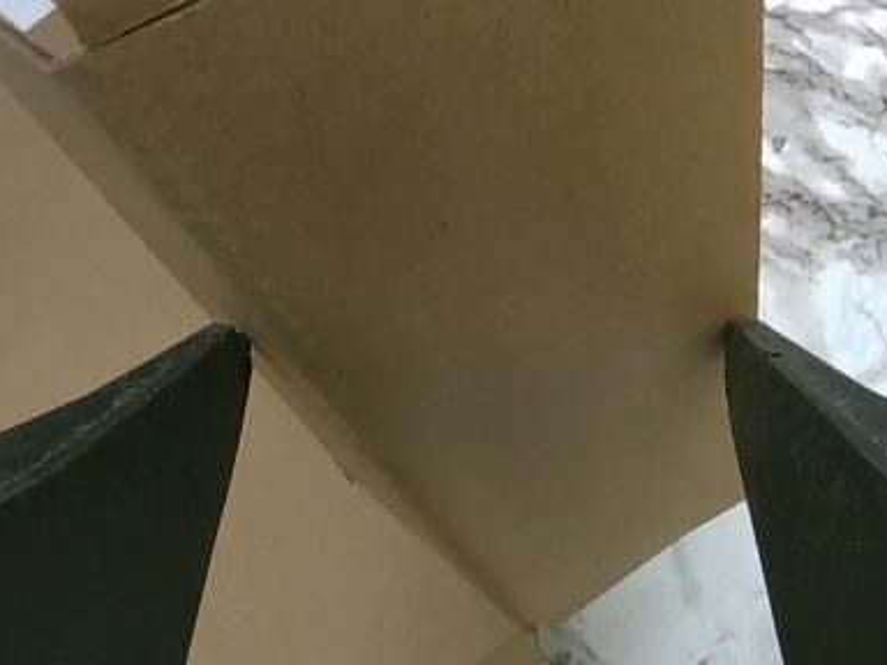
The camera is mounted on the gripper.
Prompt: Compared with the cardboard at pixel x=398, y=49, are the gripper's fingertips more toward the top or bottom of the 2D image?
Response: bottom

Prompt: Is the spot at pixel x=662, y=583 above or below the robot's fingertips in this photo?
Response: below

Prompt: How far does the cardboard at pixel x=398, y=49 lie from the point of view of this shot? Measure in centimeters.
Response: 9

